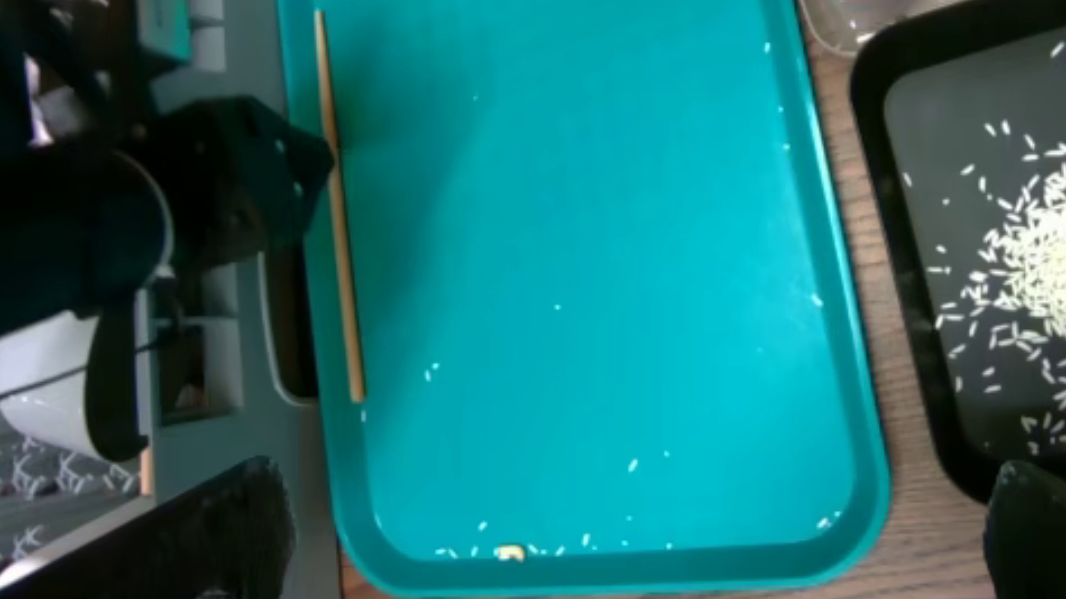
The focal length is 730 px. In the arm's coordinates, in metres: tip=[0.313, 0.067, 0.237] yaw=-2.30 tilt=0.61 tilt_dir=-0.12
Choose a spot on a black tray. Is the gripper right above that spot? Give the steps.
Black tray: pixel (939, 79)
Spot straight below the gripper: (842, 345)
Offset right in the image ≈ 0.041 m
Offset up in the image ≈ 0.113 m
Image right, in the arm's axes = (cos(yaw), sin(yaw)) = (cos(-2.30), sin(-2.30)) = (-0.666, -0.746)
Image up, in the arm's axes = (-sin(yaw), cos(yaw)) = (0.746, -0.666)
Move = offset right × image right + offset up × image up = 0.041 × (-0.666, -0.746) + 0.113 × (0.746, -0.666) = (0.057, -0.106) m
Goal = tip + move = (0.313, 0.067) + (0.057, -0.106) = (0.370, -0.039) m
Distance to move = √(0.057² + (-0.106)²) = 0.120 m
Lined up (within 0.02 m)? 0.120 ≥ 0.02, so no
